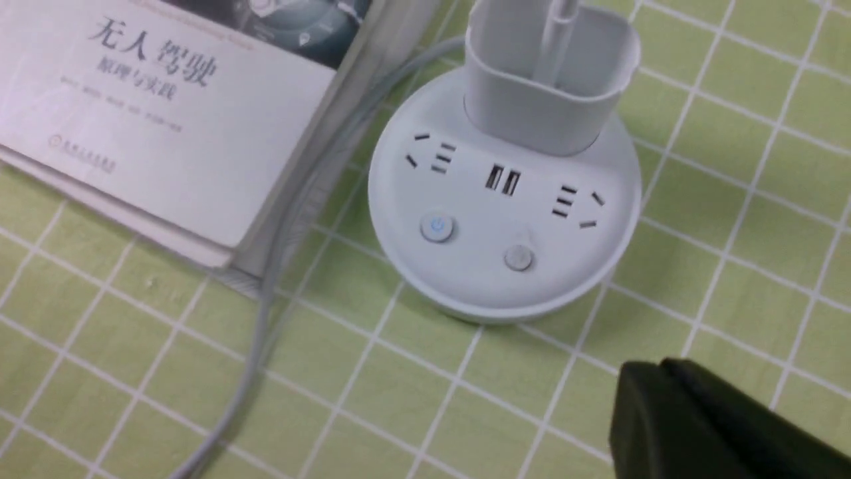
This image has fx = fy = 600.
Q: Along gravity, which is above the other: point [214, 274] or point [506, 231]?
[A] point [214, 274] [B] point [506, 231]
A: [B]
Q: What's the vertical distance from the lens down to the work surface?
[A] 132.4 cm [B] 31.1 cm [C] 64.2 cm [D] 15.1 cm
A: [B]
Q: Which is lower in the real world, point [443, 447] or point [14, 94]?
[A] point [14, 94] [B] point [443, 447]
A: [B]
